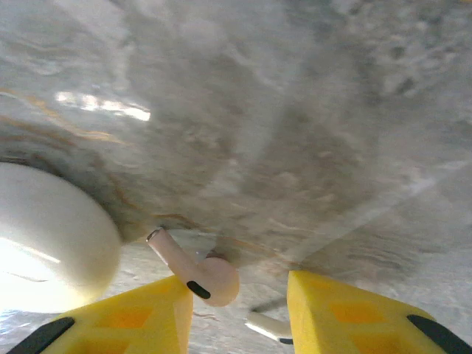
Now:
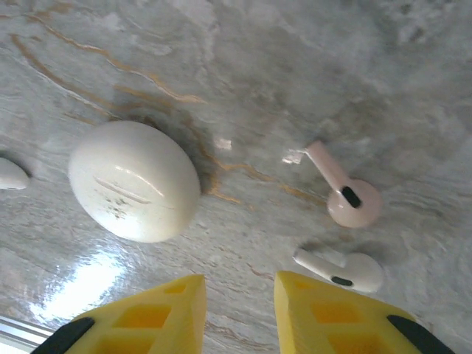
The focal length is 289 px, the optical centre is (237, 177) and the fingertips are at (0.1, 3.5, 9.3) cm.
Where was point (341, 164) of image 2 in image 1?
[299, 220]
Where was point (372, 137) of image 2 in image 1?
[336, 194]
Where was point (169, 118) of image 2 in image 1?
[70, 158]
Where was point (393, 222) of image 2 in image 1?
[349, 272]
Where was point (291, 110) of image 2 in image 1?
[239, 160]
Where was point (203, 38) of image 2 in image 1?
[111, 58]
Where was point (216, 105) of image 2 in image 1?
[137, 146]
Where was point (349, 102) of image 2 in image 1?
[314, 156]
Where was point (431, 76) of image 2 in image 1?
[413, 135]
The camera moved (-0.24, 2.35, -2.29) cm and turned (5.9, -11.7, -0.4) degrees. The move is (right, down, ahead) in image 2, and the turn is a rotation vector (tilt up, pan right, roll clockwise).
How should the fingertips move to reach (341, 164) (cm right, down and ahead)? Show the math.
Match in image 1: (299, 220)
Lens distortion: small
Without the rotation = (299, 220) rotated by (-5.9, 11.7, 0.4) degrees = (366, 256)
Shift in y = 256 - 164 = 92 px
Pixels from centre = 256 - 177 = 79 px
Depth = (focal length * move down - pixels from centre * move ahead) / shift = (289 * 2.35 - 79 * (-2.29)) / 92 = (679.15 - (-180.91)) / 92 = 860.06 / 92 = 9.3 cm
Right of the camera = (x - centre x) * depth / focal length = (341 - 237) * 9.3 / 289 = 3.3 cm
Down from the camera = (y - centre y) * depth / focal length = (164 - 177) * 9.3 / 289 = -0.4 cm
Offset = (right, down, depth) - fingertips = (3.3, -0.4, 9.3) - (0.1, 3.5, 9.3) = (3.2, -3.9, 0.0) cm
Would the fingertips close on that exact spot? no
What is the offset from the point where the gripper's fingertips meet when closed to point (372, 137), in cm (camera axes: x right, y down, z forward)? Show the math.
Match in image 1: (336, 194)
Lens distortion: small
Without the rotation = (336, 194) rotated by (-5.9, 11.7, 0.4) degrees = (410, 228)
Shift in y = 228 - 137 = 91 px
Pixels from centre = 228 - 177 = 51 px
Depth = (focal length * move down - pixels from centre * move ahead) / shift = (289 * 2.35 - 51 * (-2.29)) / 91 = (679.15 - (-116.79)) / 91 = 795.94 / 91 = 8.7 cm
Right of the camera = (x - centre x) * depth / focal length = (372 - 237) * 8.7 / 289 = 4.1 cm
Down from the camera = (y - centre y) * depth / focal length = (137 - 177) * 8.7 / 289 = -1.2 cm
Offset = (right, down, depth) - fingertips = (4.1, -1.2, 8.7) - (0.1, 3.5, 9.3) = (4.0, -4.7, -0.6) cm
Would the fingertips close on that exact spot? no
